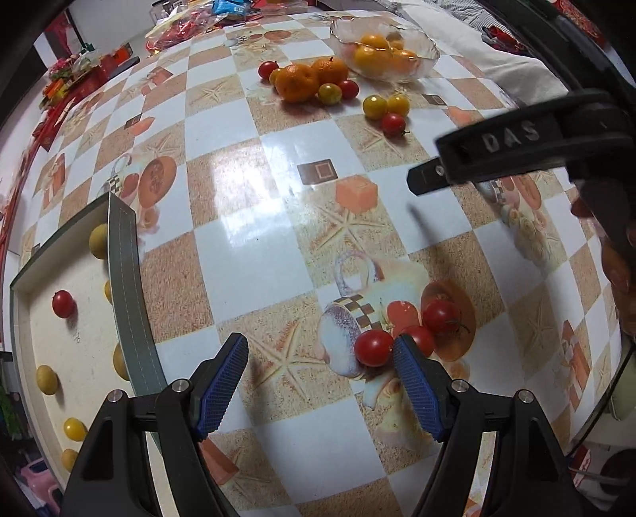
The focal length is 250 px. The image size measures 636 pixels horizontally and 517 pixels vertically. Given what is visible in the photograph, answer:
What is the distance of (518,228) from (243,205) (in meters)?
0.225

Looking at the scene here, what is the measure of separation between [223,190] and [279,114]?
0.291ft

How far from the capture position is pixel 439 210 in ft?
0.523

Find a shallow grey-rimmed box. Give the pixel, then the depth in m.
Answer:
(123, 278), 0.117 m

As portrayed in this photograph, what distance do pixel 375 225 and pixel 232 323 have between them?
0.107 metres

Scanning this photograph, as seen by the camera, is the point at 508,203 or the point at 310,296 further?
the point at 508,203

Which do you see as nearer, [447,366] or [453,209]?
[447,366]

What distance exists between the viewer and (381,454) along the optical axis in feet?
0.384

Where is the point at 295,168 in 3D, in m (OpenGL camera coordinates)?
(-0.018, 0.074, -0.164)

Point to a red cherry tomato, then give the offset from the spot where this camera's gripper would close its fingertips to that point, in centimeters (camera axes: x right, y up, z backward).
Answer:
[373,347], offset (2.8, -0.5, 0.9)

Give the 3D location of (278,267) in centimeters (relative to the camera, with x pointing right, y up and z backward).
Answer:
(-2.5, 0.3, -14.5)

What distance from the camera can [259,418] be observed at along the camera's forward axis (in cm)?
12.2

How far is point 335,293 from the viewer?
0.142 meters

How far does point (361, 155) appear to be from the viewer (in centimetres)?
16.9

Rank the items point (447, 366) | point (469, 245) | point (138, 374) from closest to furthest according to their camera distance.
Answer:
point (138, 374)
point (447, 366)
point (469, 245)

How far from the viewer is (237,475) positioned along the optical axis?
0.110m

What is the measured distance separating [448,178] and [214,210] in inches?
5.58

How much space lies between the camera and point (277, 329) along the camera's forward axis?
0.136 meters

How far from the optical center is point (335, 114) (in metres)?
0.181
